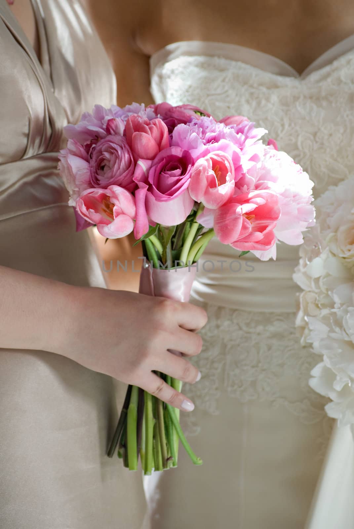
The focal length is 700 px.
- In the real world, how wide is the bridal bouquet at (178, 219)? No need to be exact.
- It measures about 22 centimetres.
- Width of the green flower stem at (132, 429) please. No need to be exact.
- Best guess: 1 centimetre.
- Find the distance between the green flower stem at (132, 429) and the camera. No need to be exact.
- 72 centimetres or so.
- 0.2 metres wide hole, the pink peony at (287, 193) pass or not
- yes
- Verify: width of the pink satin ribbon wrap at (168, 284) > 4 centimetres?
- yes
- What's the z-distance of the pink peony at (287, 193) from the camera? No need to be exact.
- I'd estimate 63 centimetres.
